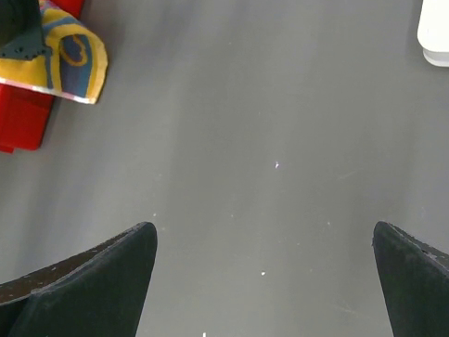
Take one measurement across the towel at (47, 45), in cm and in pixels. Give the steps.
Physical size ≈ 10.5 cm
Edges: (36, 90), (57, 6)
Size in the image = √((57 − 36)² + (90 − 6)²) = 87 px
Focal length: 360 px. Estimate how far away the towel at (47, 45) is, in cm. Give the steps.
Distance from the camera = focal length × physical size / size in the image = 360 × 10.5 / 87 = 43.4 cm
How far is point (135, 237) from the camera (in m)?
0.125
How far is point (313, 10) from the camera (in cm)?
37.6
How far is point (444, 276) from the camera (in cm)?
9.1
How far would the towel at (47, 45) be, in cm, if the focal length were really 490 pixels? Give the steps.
Distance from the camera = focal length × physical size / size in the image = 490 × 10.5 / 87 = 59.1 cm
